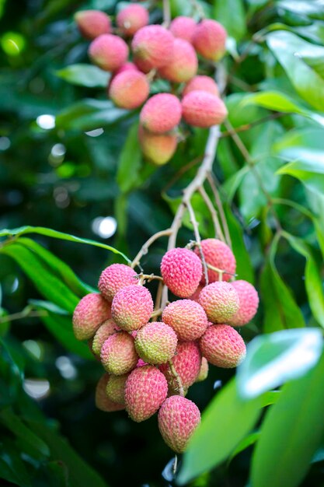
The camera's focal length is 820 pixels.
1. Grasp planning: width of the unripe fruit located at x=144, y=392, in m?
0.027
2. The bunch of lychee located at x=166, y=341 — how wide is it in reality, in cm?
13.6
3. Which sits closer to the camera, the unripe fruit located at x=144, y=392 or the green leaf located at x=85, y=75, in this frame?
unripe fruit
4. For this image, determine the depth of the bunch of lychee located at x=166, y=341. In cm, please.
53.3
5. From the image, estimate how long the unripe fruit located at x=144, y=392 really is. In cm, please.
3.8
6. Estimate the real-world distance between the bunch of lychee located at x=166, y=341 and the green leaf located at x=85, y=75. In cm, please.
44.5
